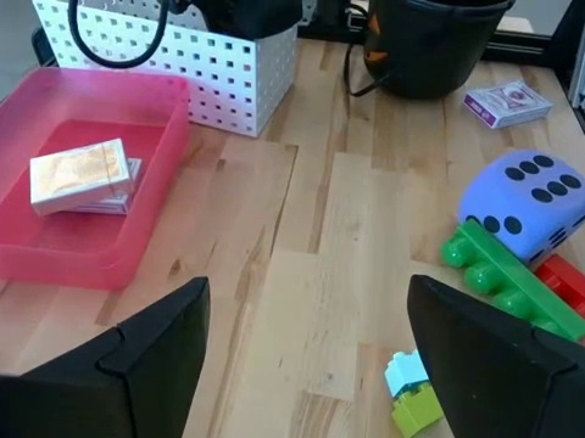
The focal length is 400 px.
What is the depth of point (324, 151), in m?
0.48
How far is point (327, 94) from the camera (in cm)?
55.3
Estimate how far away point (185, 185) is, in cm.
43.3
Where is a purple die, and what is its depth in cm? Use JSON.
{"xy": [529, 198], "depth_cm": 32.4}
